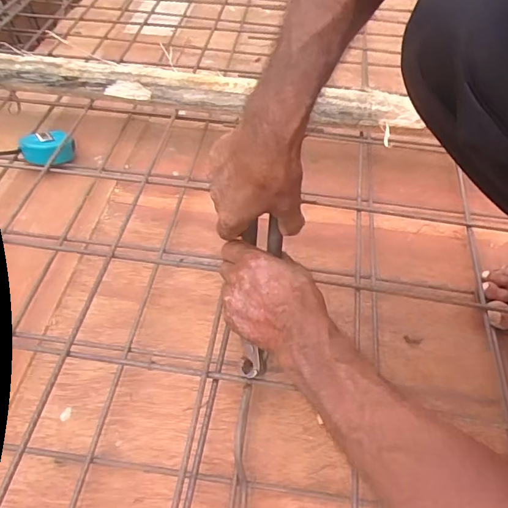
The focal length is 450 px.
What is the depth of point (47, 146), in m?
0.688
